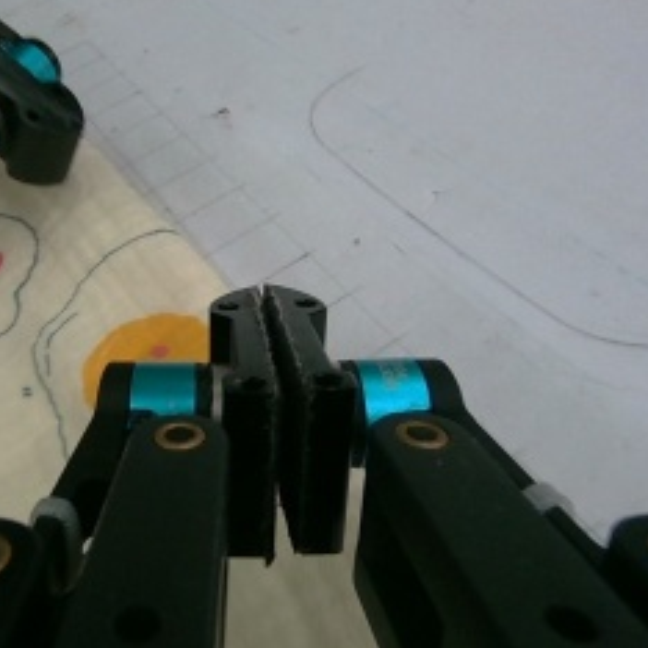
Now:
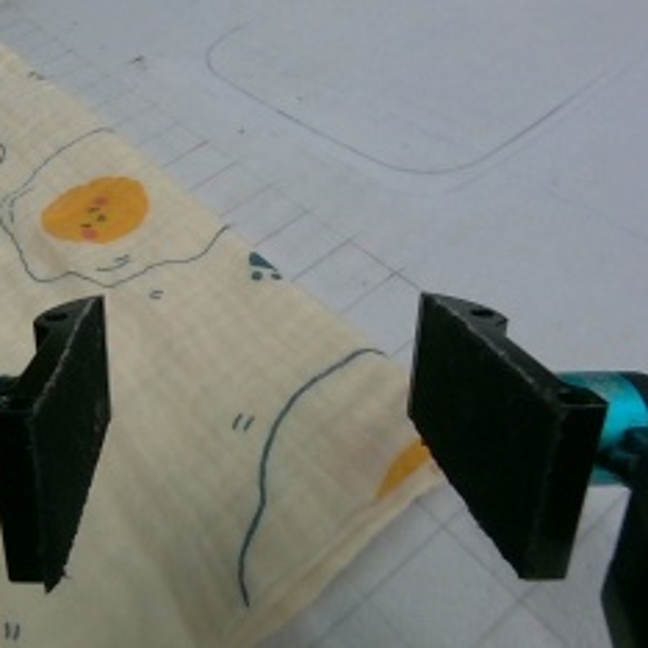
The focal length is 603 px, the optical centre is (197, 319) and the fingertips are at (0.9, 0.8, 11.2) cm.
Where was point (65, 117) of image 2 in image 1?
[109, 202]
